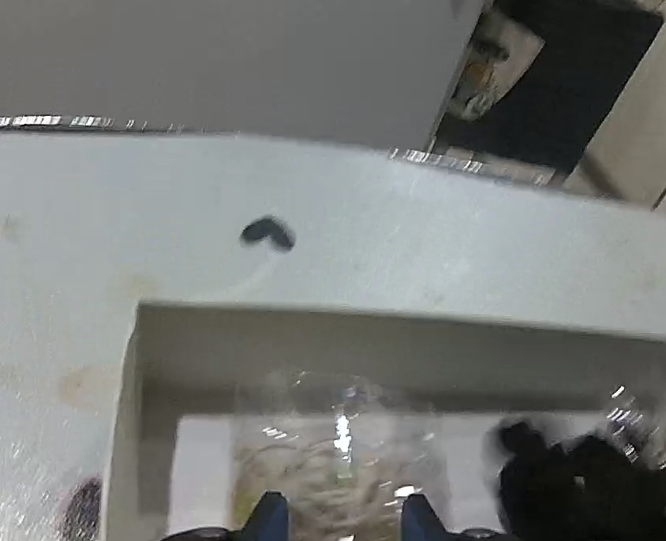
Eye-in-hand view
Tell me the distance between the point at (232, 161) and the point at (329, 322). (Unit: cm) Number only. 17
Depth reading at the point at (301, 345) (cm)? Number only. 22
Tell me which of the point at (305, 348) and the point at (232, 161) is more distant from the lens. point at (232, 161)
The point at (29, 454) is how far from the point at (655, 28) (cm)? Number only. 129
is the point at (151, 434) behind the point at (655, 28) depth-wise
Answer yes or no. no
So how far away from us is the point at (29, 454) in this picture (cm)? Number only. 19
